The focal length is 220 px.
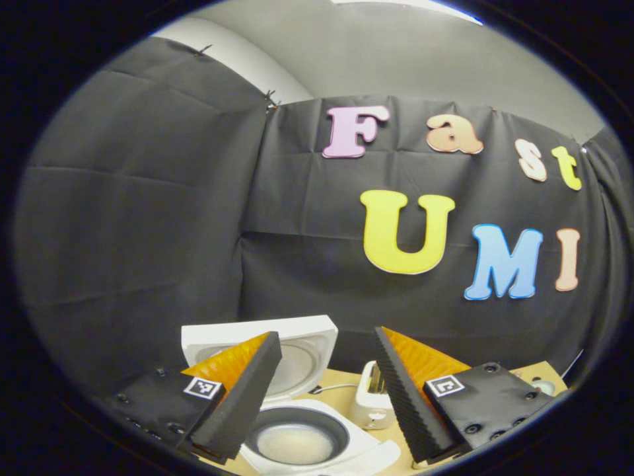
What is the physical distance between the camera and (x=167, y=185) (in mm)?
584

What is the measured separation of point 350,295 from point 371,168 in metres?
0.58

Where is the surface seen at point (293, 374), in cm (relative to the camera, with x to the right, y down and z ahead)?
(-4.8, 29.3, 31.9)

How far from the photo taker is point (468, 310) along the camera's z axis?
61.2 cm

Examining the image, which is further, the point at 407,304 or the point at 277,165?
the point at 277,165

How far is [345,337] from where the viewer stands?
0.75 m

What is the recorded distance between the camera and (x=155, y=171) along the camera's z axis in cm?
53.1

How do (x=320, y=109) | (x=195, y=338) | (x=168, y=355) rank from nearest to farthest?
(x=195, y=338), (x=168, y=355), (x=320, y=109)

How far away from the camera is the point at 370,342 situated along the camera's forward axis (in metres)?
0.72

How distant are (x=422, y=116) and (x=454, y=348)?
1.17 meters

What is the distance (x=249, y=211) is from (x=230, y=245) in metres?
0.22

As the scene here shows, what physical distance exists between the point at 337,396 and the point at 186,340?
0.64m

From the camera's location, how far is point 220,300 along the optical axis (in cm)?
78.5

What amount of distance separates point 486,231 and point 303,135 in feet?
3.10

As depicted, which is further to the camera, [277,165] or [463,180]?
[277,165]

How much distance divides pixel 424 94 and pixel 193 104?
6.680ft

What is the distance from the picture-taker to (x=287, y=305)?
0.84 metres

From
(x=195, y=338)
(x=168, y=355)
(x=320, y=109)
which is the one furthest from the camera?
(x=320, y=109)

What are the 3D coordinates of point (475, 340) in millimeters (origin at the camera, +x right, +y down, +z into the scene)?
(639, 473, 573)

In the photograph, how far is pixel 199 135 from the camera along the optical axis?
25.78 inches

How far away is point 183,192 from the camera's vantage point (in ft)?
2.12

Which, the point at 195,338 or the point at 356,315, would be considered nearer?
the point at 195,338

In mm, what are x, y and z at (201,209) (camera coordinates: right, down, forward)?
(-447, -128, 722)
